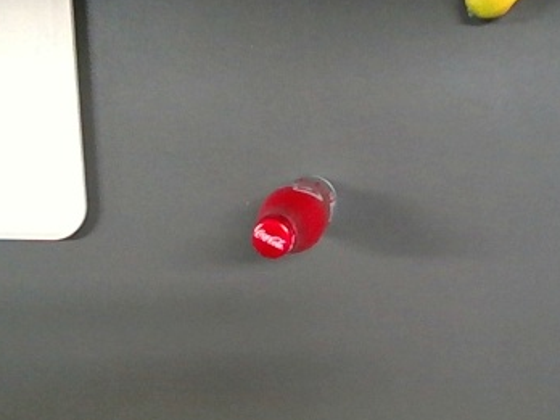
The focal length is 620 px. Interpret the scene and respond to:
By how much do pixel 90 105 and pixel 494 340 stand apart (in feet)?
1.461

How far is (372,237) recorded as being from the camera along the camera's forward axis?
22.95 inches

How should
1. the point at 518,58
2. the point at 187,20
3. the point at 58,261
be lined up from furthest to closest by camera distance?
1. the point at 58,261
2. the point at 187,20
3. the point at 518,58

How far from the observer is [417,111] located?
56.1cm

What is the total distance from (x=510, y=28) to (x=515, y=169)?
12.6 centimetres

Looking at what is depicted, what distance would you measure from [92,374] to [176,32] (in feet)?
1.142

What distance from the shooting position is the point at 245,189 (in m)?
0.596

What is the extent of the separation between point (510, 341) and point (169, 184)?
0.361 meters

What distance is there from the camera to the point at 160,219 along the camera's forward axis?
614mm

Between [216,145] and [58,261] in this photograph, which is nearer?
[216,145]

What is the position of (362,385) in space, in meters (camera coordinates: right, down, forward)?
(0.082, 0.174, 0.604)

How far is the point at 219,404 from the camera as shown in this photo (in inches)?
24.82

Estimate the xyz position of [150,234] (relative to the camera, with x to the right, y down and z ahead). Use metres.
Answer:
(-0.123, 0.024, 0.617)

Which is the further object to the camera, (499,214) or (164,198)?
(164,198)

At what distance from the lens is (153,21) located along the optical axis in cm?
58.9

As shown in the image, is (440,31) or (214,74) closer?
(440,31)

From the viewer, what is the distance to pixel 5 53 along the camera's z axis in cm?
61.5

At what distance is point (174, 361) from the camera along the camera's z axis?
632mm

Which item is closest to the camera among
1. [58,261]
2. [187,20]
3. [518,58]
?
[518,58]

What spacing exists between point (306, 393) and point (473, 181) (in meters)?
0.266

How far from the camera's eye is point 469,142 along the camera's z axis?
0.557 metres

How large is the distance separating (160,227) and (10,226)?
0.150 metres

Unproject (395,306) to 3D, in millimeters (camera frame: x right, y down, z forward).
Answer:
(111, 93, 588)
